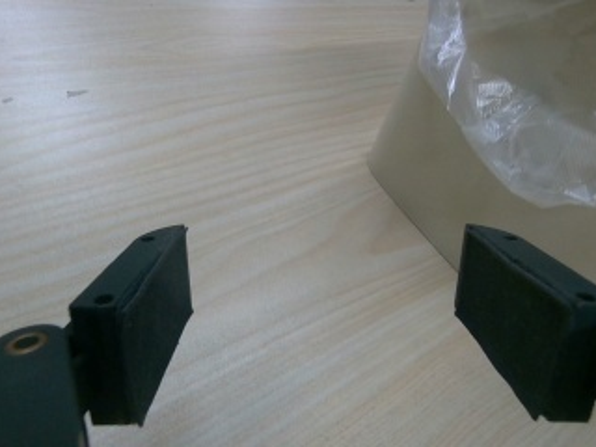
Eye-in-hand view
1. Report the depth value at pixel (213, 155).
21.5 cm.
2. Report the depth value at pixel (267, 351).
15.7 cm.
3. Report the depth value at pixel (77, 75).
22.6 cm.
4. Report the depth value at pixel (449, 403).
16.2 cm.
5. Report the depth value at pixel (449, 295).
19.6 cm.
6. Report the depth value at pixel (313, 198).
21.4 cm.
